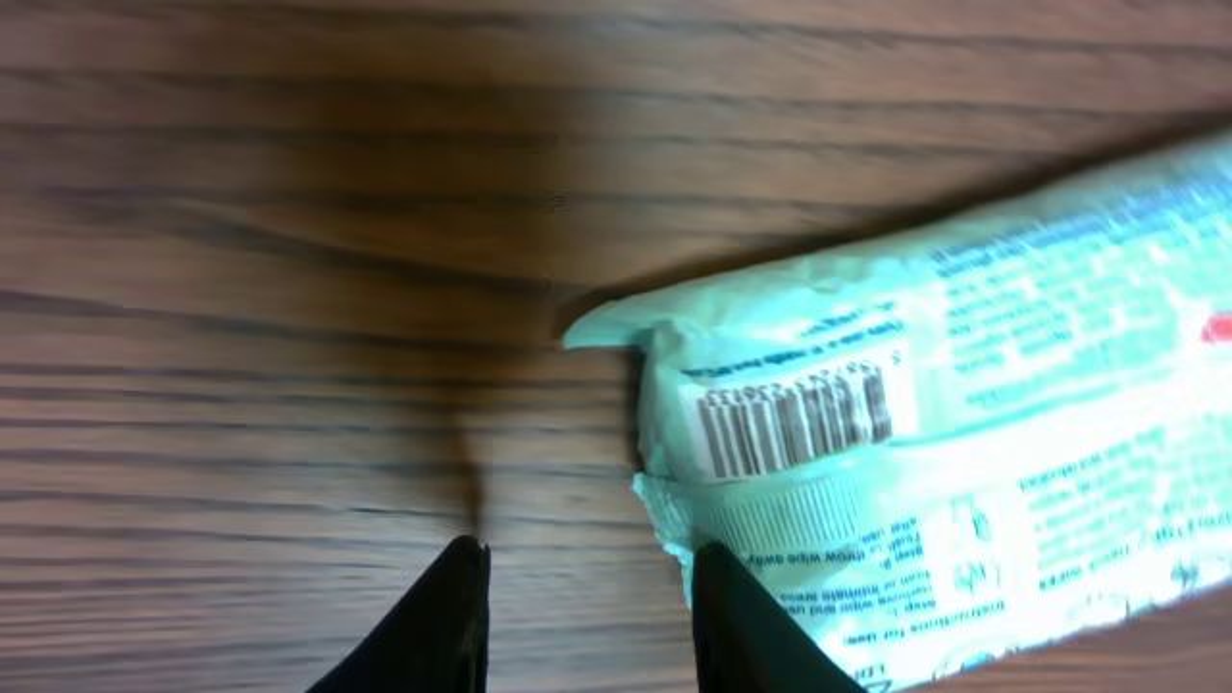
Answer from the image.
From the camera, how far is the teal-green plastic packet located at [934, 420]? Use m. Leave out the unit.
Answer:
0.107
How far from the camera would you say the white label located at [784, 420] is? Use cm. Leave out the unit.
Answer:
10.2
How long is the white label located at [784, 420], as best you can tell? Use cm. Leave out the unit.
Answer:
3.9
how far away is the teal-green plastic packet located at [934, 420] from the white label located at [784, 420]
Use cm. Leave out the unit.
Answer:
2.8
